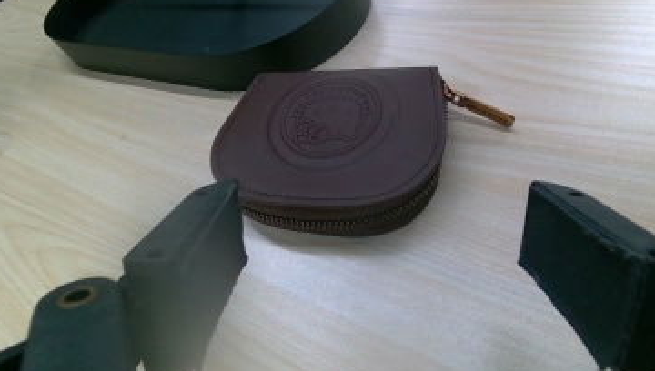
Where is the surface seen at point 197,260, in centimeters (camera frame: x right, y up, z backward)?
(-2.4, -1.4, -7.4)

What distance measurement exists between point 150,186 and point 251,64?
0.09 metres

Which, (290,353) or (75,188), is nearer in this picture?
(290,353)

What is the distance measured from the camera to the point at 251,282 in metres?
0.17

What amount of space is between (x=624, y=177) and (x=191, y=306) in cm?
16.8

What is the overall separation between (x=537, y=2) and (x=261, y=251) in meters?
0.21

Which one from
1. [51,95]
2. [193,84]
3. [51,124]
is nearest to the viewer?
[193,84]

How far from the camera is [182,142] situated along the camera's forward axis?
0.24 meters

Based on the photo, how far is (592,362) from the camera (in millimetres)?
123

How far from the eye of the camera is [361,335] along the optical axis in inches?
5.85

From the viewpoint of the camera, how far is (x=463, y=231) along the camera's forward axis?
0.16 m

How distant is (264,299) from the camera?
16.9 centimetres

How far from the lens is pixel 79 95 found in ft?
1.02

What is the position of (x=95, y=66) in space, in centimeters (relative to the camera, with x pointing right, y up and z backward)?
(-18.3, 9.5, -31.9)

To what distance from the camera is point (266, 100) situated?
0.653 feet

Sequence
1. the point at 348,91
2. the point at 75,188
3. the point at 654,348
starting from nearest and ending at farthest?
the point at 654,348
the point at 348,91
the point at 75,188

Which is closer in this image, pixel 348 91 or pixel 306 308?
pixel 306 308

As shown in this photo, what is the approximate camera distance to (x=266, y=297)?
0.554 ft

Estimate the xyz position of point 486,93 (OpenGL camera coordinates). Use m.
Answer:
(0.082, 0.047, -0.198)

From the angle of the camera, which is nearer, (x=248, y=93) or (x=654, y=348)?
(x=654, y=348)

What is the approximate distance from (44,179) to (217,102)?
121mm

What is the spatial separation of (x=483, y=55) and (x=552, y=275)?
0.17 m

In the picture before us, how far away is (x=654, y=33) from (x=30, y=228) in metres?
0.36
